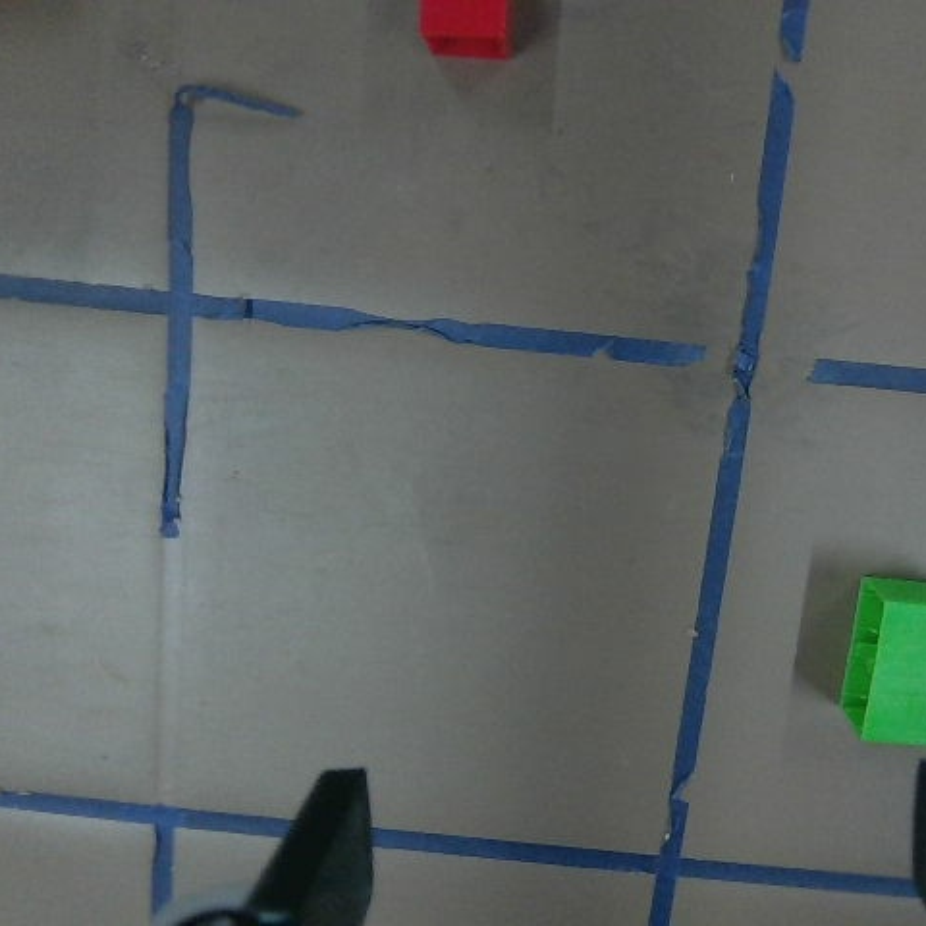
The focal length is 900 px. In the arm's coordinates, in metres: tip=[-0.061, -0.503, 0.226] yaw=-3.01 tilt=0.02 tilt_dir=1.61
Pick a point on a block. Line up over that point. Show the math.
Block: at (911, 693)
Where the gripper would land: (600, 523)
Offset right in the image ≈ 0.126 m
Offset up in the image ≈ -0.068 m
Image right, in the arm's axes = (cos(yaw), sin(yaw)) = (cos(-3.01), sin(-3.01)) = (-0.991, -0.131)
Image up, in the arm's axes = (-sin(yaw), cos(yaw)) = (0.131, -0.991)
Move = offset right · image right + offset up · image up = 0.126 · (-0.991, -0.131) + (-0.068) · (0.131, -0.991) = (-0.134, 0.051) m
New position = tip + move = (-0.061, -0.503) + (-0.134, 0.051) = (-0.195, -0.452) m
Distance to move = √((-0.134)² + 0.051²) = 0.143 m
Lined up to begin with (within 0.02 m)? 0.143 ≥ 0.02, so no
